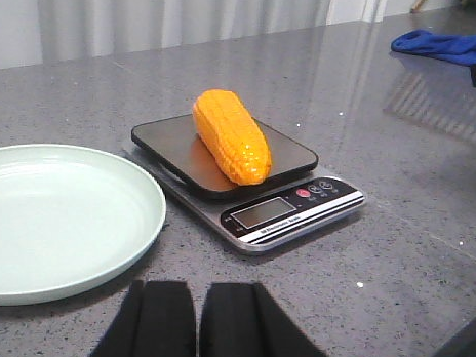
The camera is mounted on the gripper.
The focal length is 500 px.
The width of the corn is 47 mm.
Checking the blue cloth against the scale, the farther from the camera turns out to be the blue cloth.
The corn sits 416 mm from the camera.
